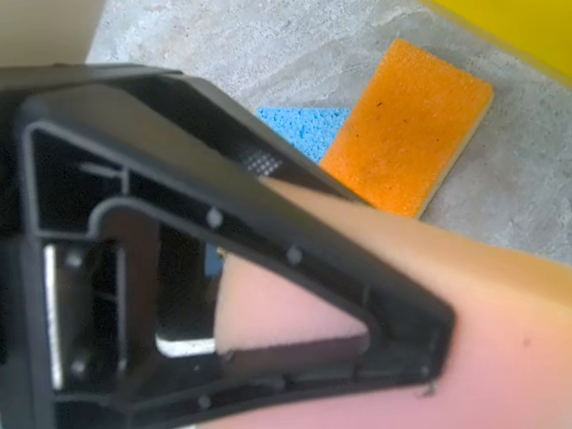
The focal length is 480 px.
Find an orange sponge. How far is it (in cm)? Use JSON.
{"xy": [421, 109], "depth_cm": 29.3}
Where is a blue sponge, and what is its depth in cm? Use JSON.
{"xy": [310, 127], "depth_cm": 33.7}
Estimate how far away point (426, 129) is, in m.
0.29
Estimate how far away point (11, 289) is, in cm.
8.6
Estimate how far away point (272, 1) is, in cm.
38.7
